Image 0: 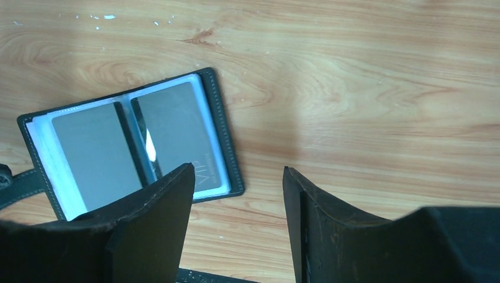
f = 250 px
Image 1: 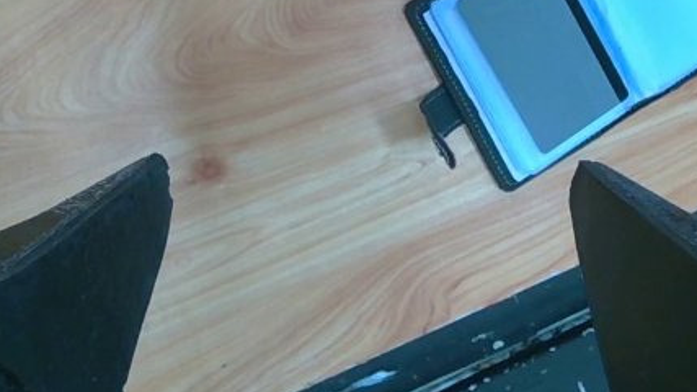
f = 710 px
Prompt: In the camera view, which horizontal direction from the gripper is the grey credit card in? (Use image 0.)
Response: left

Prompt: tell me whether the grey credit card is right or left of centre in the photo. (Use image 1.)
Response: right

